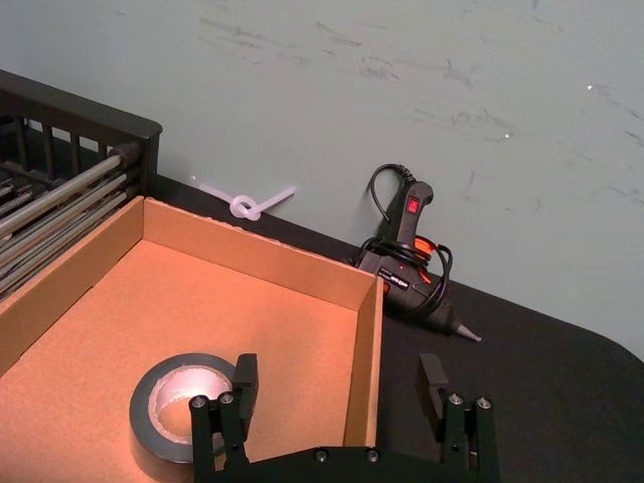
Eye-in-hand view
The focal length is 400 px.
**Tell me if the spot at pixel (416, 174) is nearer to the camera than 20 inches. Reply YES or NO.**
YES.

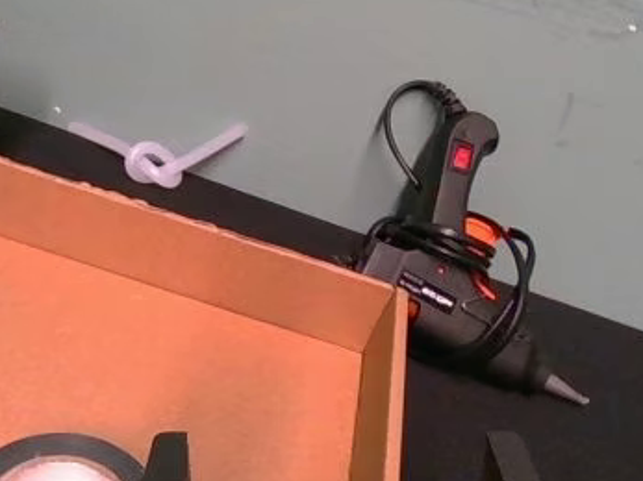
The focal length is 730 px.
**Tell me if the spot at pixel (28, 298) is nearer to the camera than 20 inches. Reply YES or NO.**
YES.

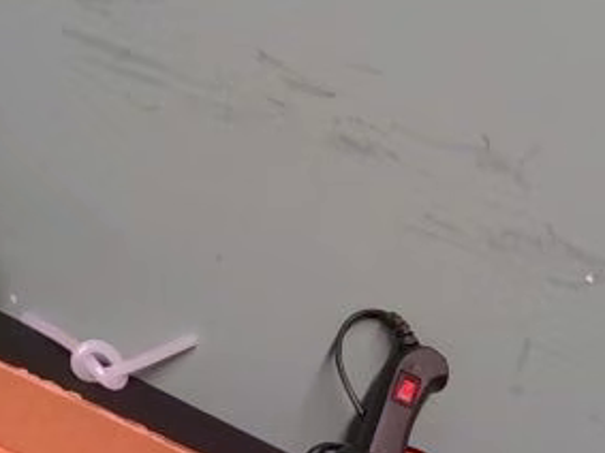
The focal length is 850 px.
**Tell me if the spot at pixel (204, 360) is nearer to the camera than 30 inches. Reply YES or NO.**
YES.

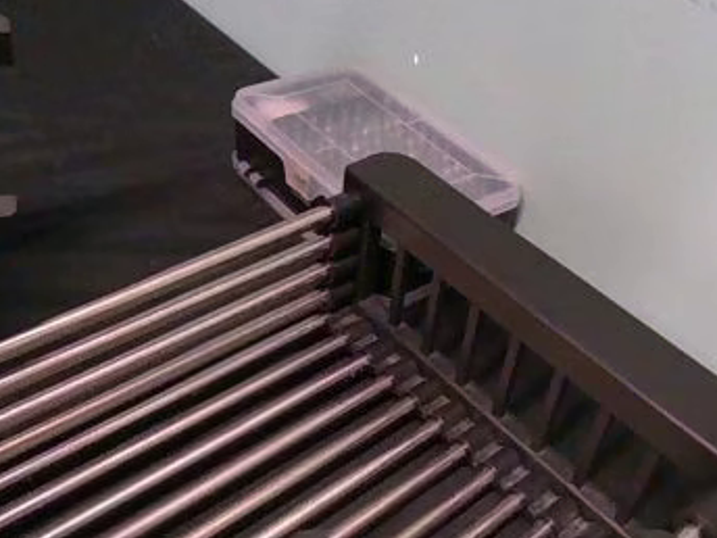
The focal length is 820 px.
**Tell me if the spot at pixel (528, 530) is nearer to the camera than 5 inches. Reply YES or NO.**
NO.

